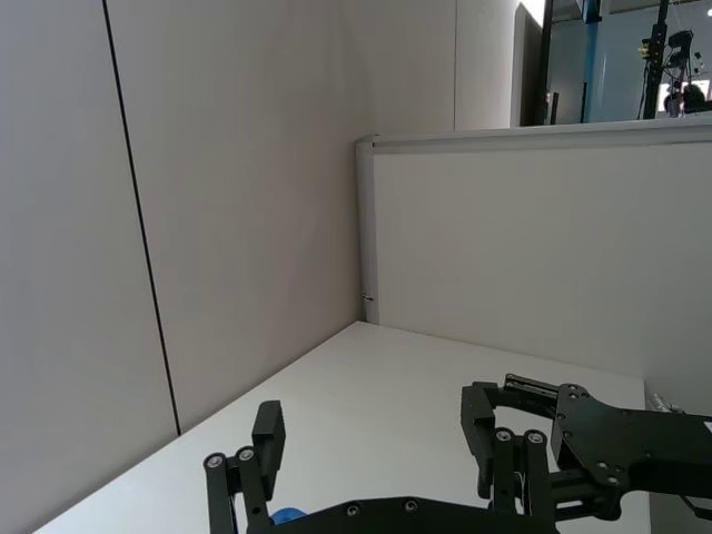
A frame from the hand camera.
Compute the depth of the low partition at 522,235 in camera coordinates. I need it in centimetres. Around 68 cm.
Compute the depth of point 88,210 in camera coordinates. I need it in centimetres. Around 43 cm.
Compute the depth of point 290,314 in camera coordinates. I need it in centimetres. Around 71 cm.
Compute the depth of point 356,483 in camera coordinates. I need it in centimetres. Around 45 cm.
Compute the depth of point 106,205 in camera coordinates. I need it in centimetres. Around 44 cm.
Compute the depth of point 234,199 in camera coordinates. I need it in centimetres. Around 58 cm.
